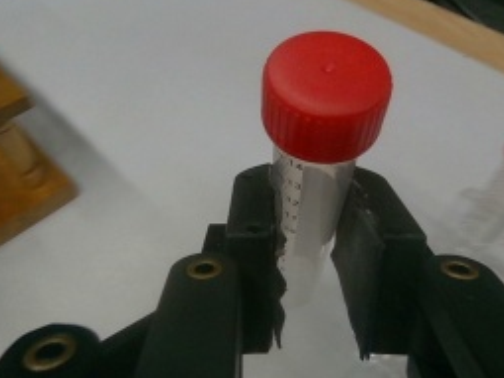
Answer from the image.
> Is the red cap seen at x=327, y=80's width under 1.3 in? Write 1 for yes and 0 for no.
1
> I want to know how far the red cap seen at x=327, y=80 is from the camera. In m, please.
around 0.06 m
